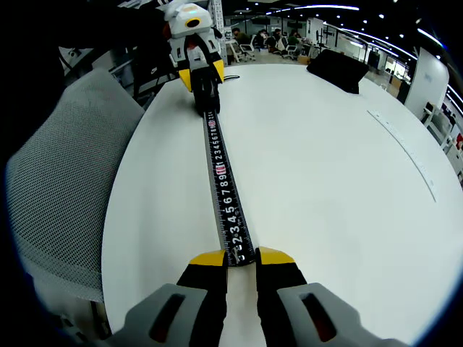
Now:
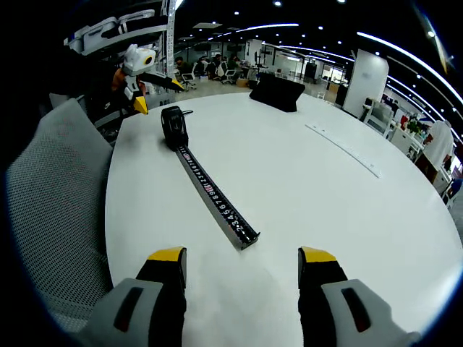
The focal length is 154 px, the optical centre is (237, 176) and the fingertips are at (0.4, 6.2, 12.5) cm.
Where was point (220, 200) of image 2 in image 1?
[228, 190]
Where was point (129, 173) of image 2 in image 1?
[150, 139]
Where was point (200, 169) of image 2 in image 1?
[220, 141]
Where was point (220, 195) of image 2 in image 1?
[231, 182]
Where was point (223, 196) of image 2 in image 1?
[233, 185]
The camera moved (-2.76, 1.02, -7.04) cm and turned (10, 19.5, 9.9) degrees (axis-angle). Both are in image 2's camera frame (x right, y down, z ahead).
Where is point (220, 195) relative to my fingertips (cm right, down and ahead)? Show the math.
In image 1: (231, 182)
Lens distortion: small
With the camera's turn undone = (231, 182) rotated by (-10, -19.5, -9.9) degrees = (179, 217)
Disparity in x = 179 - 220 = -41 px
Pixels from centre = 179 - 237 = -58 px
Depth = (focal length × move right - pixels from centre × move ahead) / disparity = (154 × (-2.76) - (-58) × (-7.04)) / (-41) = (-425.04 - 408.32) / (-41) = -833.36 / (-41) = 20.3 cm
Right of the camera = (x - centre x) × depth / focal length = (220 - 237) × 20.3 / 154 = -2.2 cm
Down from the camera = (y - centre y) × depth / focal length = (195 - 176) × 20.3 / 154 = 2.5 cm
Offset = (right, down, depth) - fingertips = (-2.2, 2.5, 20.3) - (0.4, 6.2, 12.5) = (-2.6, -3.7, 7.8) cm
If I closed now, would that point be between the fingertips? no
